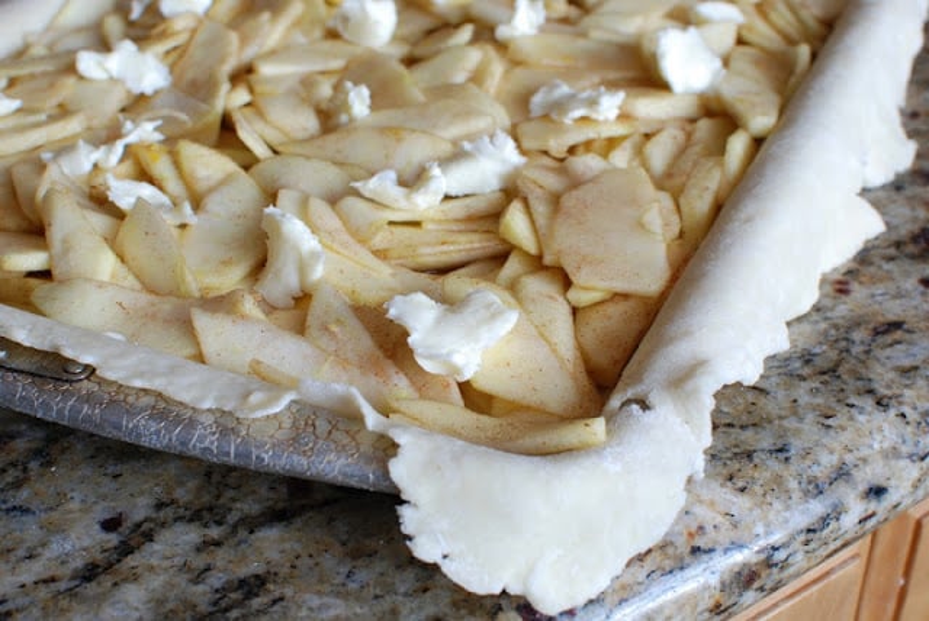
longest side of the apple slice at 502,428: 5.9 centimetres.
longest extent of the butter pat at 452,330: 3.6 centimetres.
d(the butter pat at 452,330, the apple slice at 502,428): 3.8 centimetres.
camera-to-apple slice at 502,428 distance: 50.8 centimetres.
